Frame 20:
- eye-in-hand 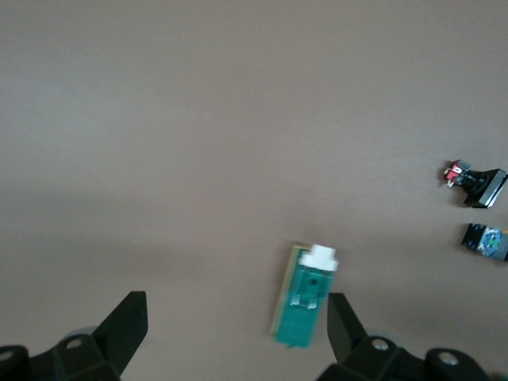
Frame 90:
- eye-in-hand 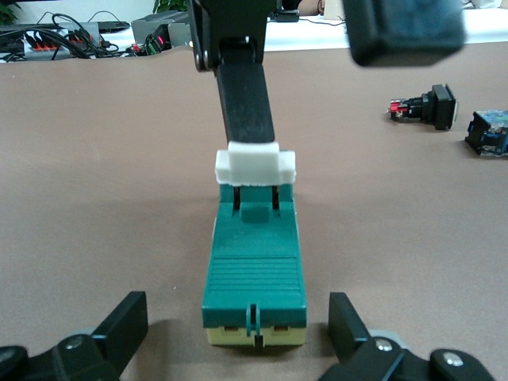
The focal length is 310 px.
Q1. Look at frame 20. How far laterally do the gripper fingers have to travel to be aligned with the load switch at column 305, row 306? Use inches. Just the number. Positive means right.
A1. 2.7

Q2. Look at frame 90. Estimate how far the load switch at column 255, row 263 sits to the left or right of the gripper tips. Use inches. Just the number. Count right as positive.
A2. 0.4

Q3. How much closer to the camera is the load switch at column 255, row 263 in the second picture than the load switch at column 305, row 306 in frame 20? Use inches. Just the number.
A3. 8.9

